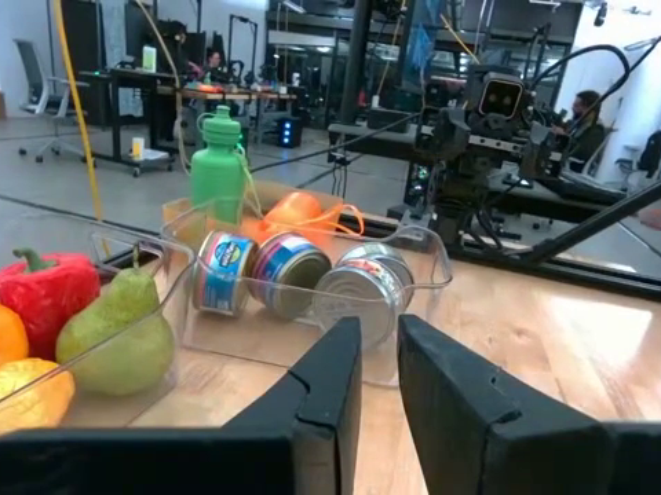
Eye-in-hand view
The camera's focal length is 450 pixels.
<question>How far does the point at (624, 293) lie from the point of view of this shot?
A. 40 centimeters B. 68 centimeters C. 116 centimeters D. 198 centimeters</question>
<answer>B</answer>
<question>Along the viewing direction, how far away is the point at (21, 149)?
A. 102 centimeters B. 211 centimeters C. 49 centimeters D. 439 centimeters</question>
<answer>D</answer>
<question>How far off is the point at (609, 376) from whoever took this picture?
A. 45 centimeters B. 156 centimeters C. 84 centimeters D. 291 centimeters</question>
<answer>A</answer>
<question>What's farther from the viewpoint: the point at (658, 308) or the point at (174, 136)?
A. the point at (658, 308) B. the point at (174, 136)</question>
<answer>B</answer>
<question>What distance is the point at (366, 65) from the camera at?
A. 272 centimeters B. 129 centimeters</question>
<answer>B</answer>
